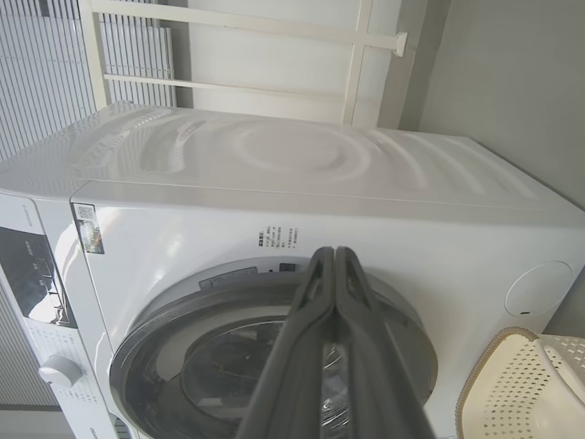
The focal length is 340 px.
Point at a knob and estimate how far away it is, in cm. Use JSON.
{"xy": [58, 371], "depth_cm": 46.4}
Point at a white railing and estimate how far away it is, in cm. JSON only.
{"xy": [358, 38], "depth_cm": 99.5}
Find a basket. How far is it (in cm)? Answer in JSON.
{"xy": [578, 393], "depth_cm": 35.3}
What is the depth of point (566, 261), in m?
0.456
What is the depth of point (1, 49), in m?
0.984
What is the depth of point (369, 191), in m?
0.446
